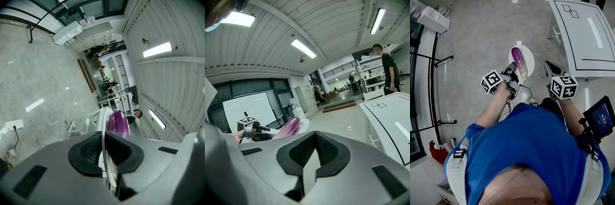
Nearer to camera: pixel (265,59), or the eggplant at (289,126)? the eggplant at (289,126)
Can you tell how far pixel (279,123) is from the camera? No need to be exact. 1.8 meters
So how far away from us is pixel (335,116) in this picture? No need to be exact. 2.3 meters
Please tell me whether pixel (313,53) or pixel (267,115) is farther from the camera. pixel (313,53)
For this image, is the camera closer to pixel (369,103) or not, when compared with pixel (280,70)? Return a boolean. true
